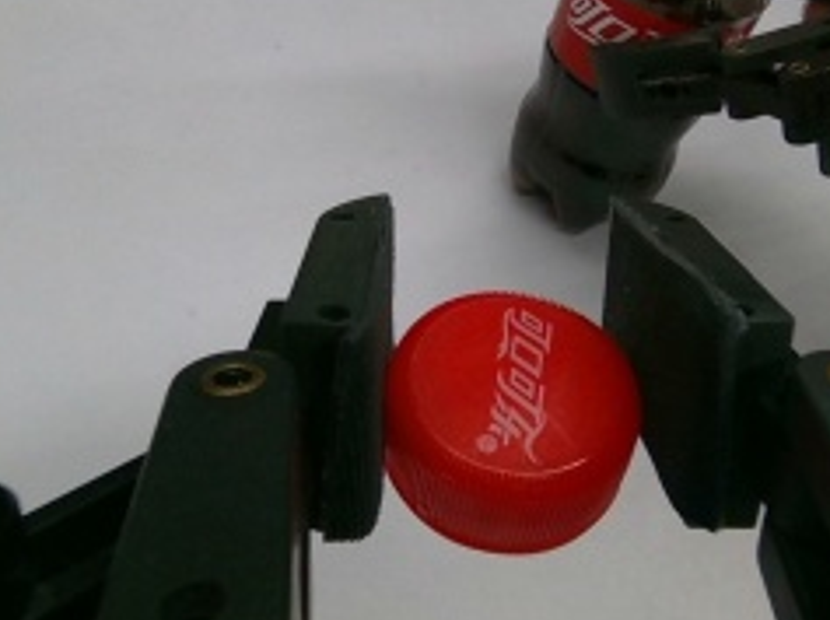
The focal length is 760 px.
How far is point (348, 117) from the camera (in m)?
0.313
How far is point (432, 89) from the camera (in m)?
0.336
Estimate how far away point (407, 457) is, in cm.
8.7
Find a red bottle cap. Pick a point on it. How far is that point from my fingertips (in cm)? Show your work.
Where the fingertips would meet: at (513, 306), depth ≈ 11.4 cm
Red bottle cap: at (513, 422), depth ≈ 8.7 cm
Ahead = object depth − fingertip depth = 8.7 − 11.4 = -2.7 cm
Right of the fingertips ≈ -0.2 cm
Down from the fingertips ≈ 1.1 cm
Straight-line distance = √(ahead² + right² + down²) = √((-2.7)² + (-0.2)² + 1.1²) = 2.9 cm
